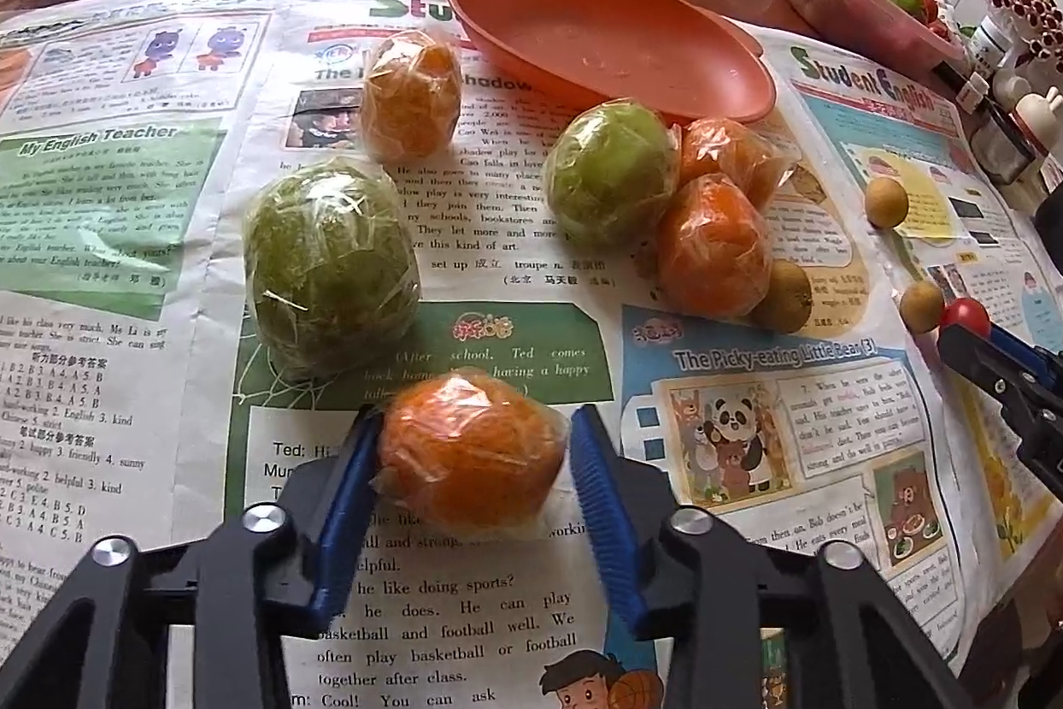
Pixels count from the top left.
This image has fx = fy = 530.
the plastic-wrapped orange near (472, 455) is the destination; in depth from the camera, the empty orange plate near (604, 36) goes closer
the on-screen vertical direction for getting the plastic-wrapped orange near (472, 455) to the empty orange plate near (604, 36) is up
